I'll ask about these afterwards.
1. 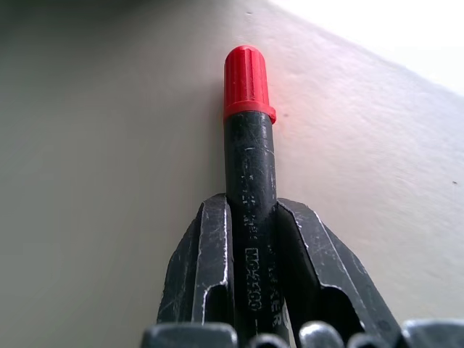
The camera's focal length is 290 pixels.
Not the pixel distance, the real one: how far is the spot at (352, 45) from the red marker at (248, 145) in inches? 3.1 in
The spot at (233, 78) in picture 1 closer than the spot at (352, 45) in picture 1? Yes
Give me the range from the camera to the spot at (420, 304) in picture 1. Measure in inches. 3.5 in
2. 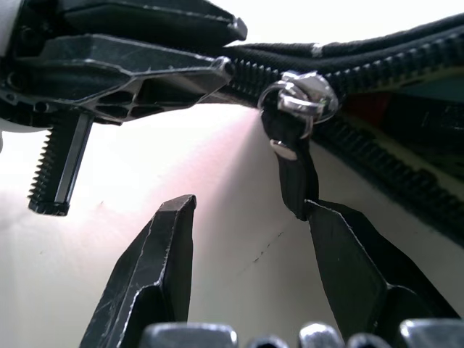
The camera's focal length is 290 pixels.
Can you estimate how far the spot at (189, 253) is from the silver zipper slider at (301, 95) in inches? 2.1 in
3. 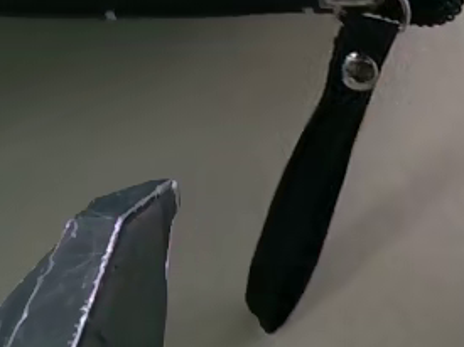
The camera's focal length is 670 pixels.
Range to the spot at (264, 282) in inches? 5.2 in
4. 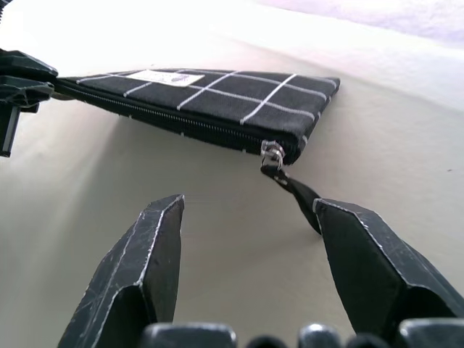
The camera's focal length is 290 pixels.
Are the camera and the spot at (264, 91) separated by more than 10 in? No
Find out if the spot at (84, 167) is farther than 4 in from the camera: Yes
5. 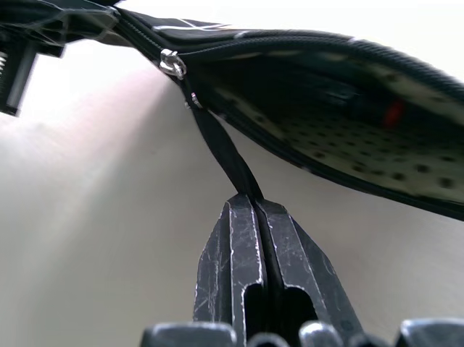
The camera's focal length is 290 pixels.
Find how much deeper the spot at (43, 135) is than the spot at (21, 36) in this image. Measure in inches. 2.5 in
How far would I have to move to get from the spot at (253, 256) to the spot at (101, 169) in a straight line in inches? 5.7 in
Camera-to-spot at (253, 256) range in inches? 2.5 in
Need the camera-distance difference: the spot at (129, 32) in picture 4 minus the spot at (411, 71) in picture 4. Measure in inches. 6.2 in
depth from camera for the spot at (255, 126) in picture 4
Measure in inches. 5.0 in
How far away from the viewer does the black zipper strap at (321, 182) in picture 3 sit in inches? 4.9 in
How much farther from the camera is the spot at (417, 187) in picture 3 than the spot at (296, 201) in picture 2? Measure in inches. 2.0 in
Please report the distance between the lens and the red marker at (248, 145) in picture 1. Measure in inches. 3.7 in
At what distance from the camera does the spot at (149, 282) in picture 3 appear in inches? 3.3 in
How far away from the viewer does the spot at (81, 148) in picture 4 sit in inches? 10.4 in
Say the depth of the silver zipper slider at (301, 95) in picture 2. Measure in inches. 3.0 in
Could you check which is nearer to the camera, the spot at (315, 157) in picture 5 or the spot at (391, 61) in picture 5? The spot at (391, 61) in picture 5
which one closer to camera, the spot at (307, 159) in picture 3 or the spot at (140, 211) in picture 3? The spot at (140, 211) in picture 3
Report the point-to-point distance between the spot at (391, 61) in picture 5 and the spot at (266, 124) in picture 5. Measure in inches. 2.0 in
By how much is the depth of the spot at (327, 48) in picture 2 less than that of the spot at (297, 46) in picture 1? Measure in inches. 2.2 in
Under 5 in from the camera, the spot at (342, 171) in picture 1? Yes
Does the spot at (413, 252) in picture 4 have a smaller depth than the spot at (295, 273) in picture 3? Yes
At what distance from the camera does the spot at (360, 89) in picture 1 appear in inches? 4.8 in
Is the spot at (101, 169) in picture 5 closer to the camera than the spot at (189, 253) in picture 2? No
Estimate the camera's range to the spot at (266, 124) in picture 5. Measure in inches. 4.4 in
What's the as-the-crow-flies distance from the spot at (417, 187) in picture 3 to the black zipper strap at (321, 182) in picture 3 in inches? 1.1 in
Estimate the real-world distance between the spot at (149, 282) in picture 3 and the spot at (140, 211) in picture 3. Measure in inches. 0.3 in
